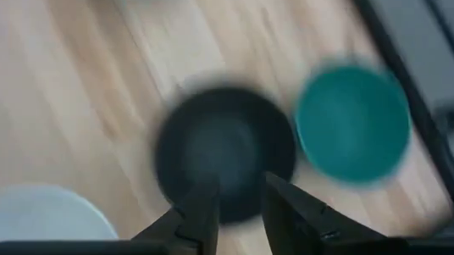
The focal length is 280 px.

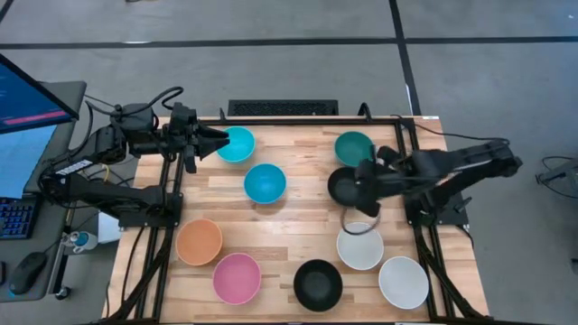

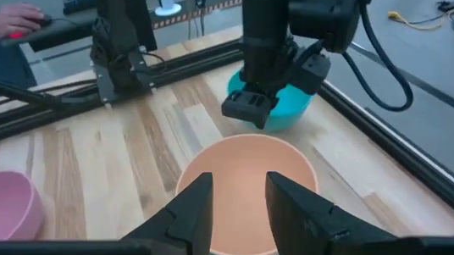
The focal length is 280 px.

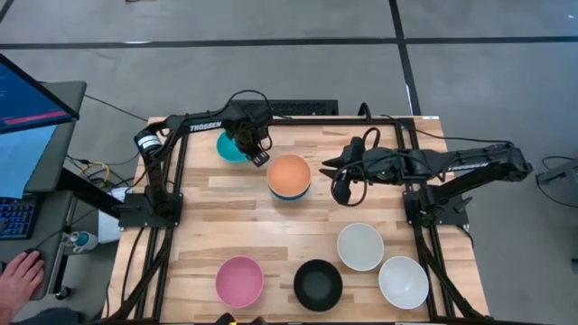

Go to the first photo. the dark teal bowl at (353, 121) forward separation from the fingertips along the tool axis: 23.6 cm
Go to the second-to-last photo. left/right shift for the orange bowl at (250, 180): Right 4.2 cm
